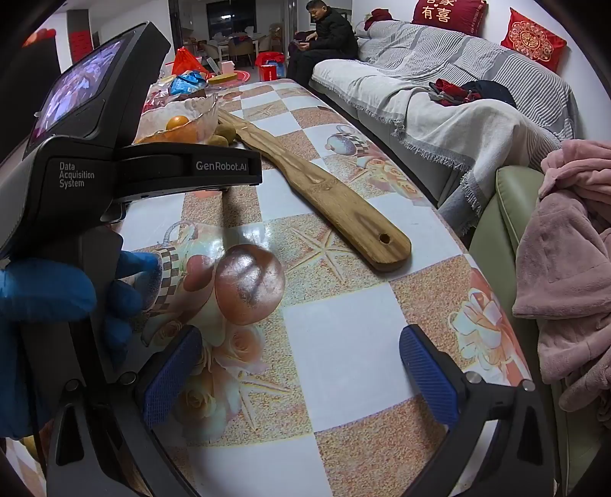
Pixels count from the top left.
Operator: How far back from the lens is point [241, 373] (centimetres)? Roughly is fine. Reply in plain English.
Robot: From where the picture was taken, point [241, 373] is about 10 cm away.
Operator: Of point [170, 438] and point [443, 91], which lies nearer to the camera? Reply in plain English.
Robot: Depth-wise, of point [170, 438] and point [443, 91], the nearer is point [170, 438].
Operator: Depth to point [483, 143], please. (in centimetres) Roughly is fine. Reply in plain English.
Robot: Relative to the camera, point [483, 143] sits at a depth of 45 cm.
